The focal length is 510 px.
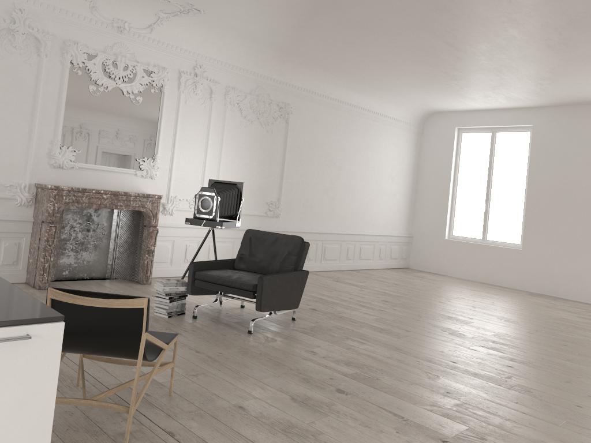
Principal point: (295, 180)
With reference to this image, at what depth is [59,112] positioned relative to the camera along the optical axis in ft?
21.3

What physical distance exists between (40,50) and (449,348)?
588 cm

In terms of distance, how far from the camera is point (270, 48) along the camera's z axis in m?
8.43

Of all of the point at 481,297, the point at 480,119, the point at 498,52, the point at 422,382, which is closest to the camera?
the point at 422,382

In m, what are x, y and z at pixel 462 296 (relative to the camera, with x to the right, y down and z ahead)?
(2.89, 2.01, 8.83)

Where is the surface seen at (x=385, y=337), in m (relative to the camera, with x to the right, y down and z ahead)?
(0.97, 1.69, 5.47)

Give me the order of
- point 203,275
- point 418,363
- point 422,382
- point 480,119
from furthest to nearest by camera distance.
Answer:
1. point 480,119
2. point 203,275
3. point 418,363
4. point 422,382

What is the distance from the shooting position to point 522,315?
761 centimetres

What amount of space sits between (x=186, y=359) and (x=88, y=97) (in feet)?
13.5

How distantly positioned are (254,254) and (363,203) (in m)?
5.51

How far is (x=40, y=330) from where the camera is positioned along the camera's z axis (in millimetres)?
1720

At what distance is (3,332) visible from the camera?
1.64 metres

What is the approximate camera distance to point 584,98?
9546 millimetres

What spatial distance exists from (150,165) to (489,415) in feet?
18.0

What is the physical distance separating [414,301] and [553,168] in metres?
4.73

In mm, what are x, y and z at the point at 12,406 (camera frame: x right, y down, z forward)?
(-926, 739, 1669)

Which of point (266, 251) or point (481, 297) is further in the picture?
point (481, 297)

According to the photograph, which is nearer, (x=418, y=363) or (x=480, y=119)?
(x=418, y=363)

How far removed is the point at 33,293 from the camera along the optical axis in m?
5.82

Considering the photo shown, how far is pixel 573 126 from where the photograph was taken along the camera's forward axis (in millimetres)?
10152

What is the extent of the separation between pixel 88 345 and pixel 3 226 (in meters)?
4.06

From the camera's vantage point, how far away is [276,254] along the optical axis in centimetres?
583

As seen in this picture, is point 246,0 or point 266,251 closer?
point 266,251
